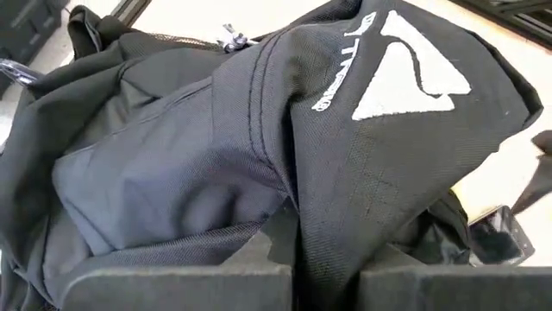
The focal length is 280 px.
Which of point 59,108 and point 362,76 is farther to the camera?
point 59,108

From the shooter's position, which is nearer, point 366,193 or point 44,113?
point 366,193

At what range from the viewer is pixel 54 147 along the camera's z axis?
0.844 ft

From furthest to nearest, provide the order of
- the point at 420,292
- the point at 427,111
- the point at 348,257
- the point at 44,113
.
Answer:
the point at 44,113, the point at 427,111, the point at 348,257, the point at 420,292

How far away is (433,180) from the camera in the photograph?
7.7 centimetres

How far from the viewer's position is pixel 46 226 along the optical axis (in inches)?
9.66

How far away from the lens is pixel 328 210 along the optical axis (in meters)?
0.074

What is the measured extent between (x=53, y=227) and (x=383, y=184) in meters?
0.292

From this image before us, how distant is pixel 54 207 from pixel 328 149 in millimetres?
285

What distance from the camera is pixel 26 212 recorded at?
23.6 cm

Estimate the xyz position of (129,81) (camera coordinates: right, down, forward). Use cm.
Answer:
(-15.2, -7.8, 28.3)

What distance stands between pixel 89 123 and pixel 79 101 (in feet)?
0.072

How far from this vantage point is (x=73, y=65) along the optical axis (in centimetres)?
27.3

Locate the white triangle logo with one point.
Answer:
(405, 70)

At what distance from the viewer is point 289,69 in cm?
9.7

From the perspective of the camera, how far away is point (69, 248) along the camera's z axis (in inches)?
9.40

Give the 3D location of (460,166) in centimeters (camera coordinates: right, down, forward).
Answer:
(5.2, 0.2, 7.9)

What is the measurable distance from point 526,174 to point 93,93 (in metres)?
0.581
